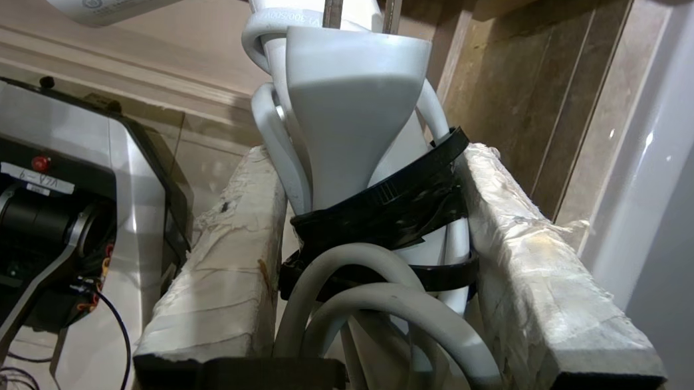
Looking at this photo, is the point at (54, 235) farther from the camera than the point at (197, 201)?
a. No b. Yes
a. No

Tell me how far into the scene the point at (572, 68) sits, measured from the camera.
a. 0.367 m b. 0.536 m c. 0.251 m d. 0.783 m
b. 0.536 m

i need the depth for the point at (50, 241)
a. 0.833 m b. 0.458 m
a. 0.833 m

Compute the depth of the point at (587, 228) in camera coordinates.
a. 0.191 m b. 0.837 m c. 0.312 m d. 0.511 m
d. 0.511 m

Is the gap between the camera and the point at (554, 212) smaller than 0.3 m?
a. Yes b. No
b. No

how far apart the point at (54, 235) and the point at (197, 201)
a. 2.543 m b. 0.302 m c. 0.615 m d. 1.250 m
b. 0.302 m

